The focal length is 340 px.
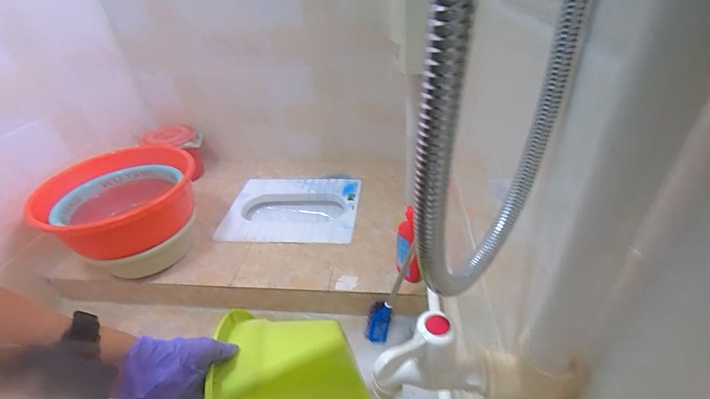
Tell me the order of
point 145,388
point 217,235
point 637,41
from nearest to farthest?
1. point 637,41
2. point 145,388
3. point 217,235

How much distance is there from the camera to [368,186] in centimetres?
137.4

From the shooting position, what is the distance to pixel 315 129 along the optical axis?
1.507 metres

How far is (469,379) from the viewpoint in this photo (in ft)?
0.732

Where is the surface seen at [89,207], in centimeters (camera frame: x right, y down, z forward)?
(-77.0, 2.3, 98.5)

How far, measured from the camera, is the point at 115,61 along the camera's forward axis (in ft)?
3.852

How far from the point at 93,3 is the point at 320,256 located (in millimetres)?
1086

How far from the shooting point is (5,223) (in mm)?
916

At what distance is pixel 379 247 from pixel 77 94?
42.58 inches

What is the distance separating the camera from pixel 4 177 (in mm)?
907

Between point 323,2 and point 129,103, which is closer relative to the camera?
point 323,2

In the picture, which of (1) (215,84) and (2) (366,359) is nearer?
(2) (366,359)

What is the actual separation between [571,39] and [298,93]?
1.334m

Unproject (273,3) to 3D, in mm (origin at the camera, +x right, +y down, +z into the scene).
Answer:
(-284, -683, 1183)

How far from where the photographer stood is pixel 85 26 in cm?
108.2

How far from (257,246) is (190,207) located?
0.777 ft

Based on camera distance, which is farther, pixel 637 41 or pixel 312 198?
pixel 312 198

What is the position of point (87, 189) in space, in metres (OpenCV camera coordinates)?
(-0.792, -0.029, 1.005)

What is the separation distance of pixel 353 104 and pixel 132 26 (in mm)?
818

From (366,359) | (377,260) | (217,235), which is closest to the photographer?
(366,359)

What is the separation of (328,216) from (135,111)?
85.5cm

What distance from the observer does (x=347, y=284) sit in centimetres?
97.0

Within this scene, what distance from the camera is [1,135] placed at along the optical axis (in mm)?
897
